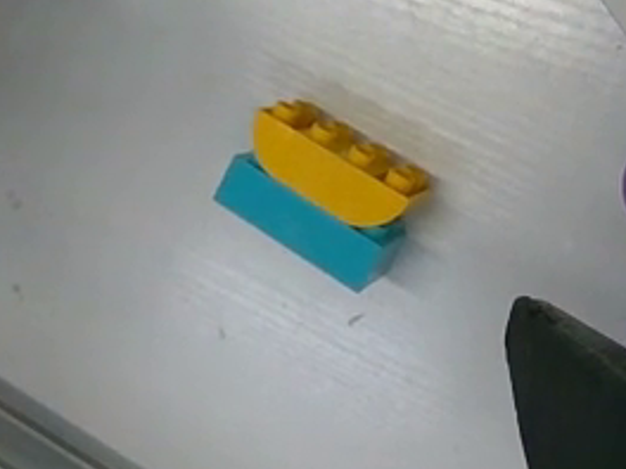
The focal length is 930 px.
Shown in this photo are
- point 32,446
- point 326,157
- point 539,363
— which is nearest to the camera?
point 539,363

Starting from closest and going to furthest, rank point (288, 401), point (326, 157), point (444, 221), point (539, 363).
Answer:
point (539, 363) < point (326, 157) < point (444, 221) < point (288, 401)

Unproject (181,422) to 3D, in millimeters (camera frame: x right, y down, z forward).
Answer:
(-56, 80, 397)

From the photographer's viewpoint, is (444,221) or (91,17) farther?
(91,17)

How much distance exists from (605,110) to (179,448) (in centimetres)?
22.2

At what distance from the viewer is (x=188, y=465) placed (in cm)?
39.9

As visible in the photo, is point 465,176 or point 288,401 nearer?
point 465,176

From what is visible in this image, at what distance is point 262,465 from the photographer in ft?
1.264

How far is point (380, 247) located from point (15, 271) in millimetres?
186

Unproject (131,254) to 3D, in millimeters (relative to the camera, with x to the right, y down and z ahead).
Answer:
(-77, 8, 391)

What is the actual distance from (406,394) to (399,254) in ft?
0.177

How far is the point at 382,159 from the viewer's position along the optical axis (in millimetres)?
334

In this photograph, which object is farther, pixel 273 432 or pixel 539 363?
pixel 273 432

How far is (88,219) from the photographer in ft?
1.299

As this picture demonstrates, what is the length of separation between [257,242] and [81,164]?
0.087 meters

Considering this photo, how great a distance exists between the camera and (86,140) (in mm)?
390

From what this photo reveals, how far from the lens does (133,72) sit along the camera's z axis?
0.375 m

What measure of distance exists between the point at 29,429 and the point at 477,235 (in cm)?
23.3

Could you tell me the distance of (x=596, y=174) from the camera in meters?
0.318

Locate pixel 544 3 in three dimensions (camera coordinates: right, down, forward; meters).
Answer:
(0.078, -0.078, 0.314)

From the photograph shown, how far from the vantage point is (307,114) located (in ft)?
1.101

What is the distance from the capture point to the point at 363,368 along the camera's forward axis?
1.184ft

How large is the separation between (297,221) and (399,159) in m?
0.046
